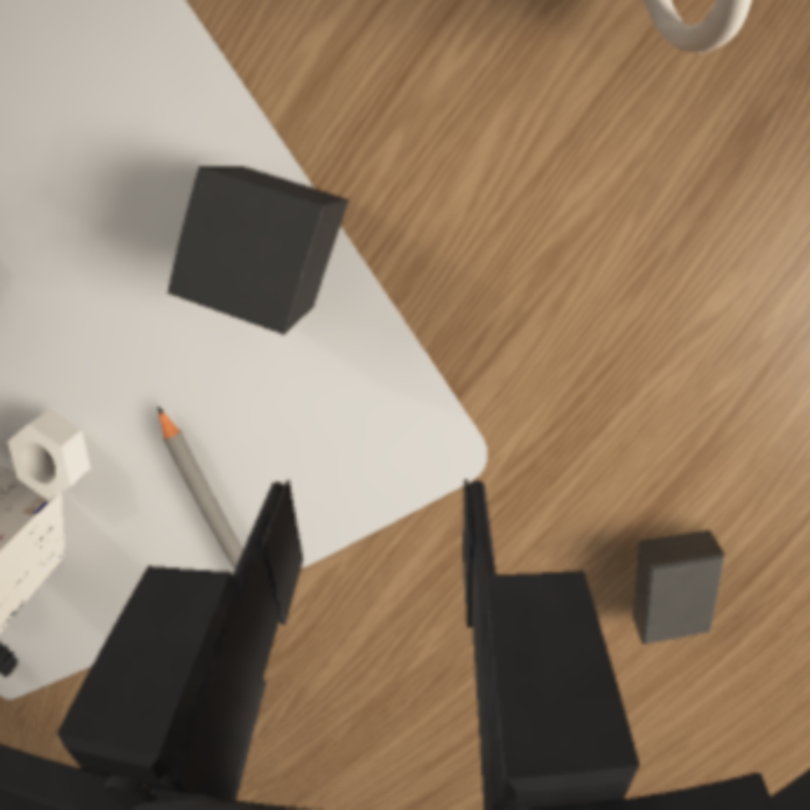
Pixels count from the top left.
### Gripper frame: the block near (678, 587)'s up/down offset from the tool axis (millimetres)?
down by 131

### How far is the block near (255, 246) from the end effector fingertips (millimetres)? Just the number.
121

### lateral delta fingertips to the block near (678, 587)
[millimetres]
right by 131

### From the wrist camera, does the pen near (199, 489) show up left or right of the gripper?
left

### How far off is point (640, 302) from the fingertips in each gripper direction (millimetres)?
right by 98, up by 2, forward by 148

### Given the gripper's current pointing direction, how far ahead of the fingertips is point (19, 451) (millimetres)? Just the number.
132

### side-to-side offset of the nut from fingertips
[millimetres]
left by 205

